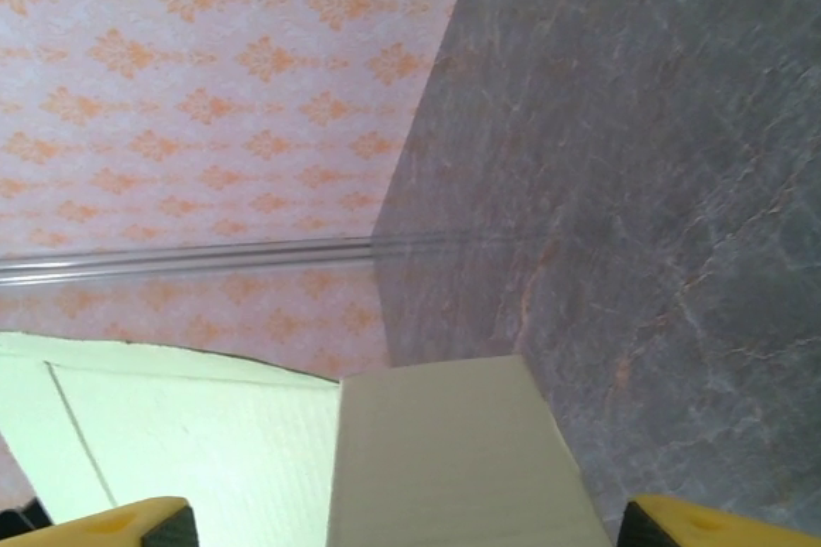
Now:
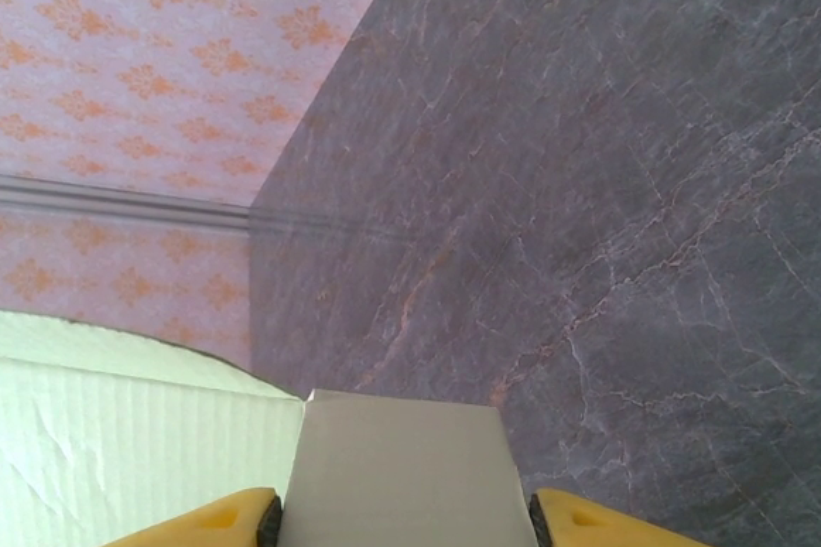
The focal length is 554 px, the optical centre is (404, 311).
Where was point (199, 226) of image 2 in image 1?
[330, 262]
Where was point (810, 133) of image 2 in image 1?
out of view
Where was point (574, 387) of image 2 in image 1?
[694, 352]
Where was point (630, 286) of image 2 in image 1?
[733, 241]
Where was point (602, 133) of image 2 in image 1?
[680, 98]
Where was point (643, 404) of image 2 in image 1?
[766, 357]
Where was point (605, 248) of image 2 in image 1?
[702, 209]
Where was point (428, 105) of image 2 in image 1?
[514, 108]
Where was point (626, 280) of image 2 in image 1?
[728, 236]
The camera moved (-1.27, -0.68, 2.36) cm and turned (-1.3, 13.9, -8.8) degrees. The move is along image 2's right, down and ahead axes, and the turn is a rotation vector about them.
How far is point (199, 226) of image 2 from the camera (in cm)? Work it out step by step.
Match in image 1: (330, 262)
Lens distortion: small
With the camera's turn undone = (330, 262) rotated by (1.3, -13.9, 8.8) degrees = (196, 224)
Disparity in x = 196 - 199 = -3 px, too small to triangulate
Depth by eye ≈ 86.2 cm
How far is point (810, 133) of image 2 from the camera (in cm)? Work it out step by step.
Match in image 1: out of view, so can't triangulate
Depth by eye ≈ 16.8 cm
